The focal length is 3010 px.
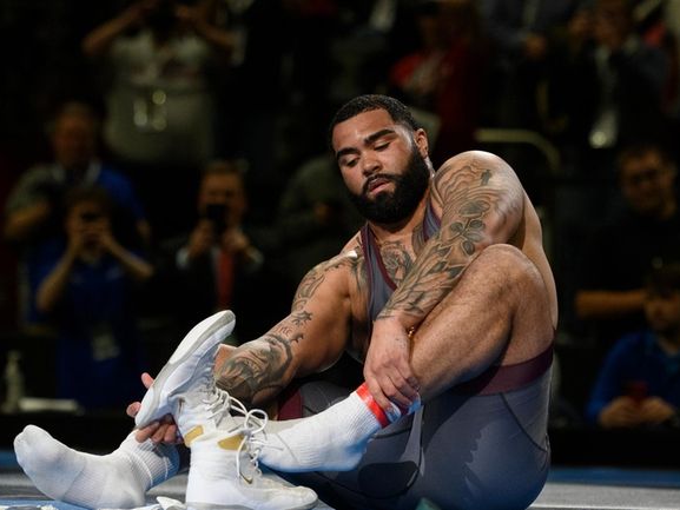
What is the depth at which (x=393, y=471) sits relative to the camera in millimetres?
6259

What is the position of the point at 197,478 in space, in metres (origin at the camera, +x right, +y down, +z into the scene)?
(-0.27, 0.43, 5.74)

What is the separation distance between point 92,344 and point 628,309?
7.22 ft

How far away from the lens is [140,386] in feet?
40.4

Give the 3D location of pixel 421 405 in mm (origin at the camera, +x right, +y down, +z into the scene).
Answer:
(162, 300, 5997)

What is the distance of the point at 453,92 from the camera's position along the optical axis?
45.9ft

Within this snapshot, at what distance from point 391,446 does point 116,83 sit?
8680 mm

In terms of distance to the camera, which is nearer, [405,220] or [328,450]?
[328,450]

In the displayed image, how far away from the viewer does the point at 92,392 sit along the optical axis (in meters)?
12.4

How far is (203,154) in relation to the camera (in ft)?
48.5

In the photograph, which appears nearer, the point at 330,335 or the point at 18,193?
the point at 330,335

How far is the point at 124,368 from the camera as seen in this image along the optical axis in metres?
12.5

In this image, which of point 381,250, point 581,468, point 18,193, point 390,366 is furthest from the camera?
point 18,193

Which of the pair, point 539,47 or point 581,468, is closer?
point 581,468

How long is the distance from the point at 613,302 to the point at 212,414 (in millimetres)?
6645

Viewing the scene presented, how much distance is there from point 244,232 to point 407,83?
4.23 feet

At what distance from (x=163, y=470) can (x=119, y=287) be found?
21.0 ft

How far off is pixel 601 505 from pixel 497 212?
1506 millimetres

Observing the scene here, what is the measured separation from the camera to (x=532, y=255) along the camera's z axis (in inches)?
260

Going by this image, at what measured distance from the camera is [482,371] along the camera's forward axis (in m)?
5.98

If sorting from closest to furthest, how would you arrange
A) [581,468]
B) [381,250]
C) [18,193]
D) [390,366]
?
1. [390,366]
2. [381,250]
3. [581,468]
4. [18,193]

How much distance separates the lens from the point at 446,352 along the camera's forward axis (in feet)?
19.1

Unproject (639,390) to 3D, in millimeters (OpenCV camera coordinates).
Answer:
(1138, 515, 11468)
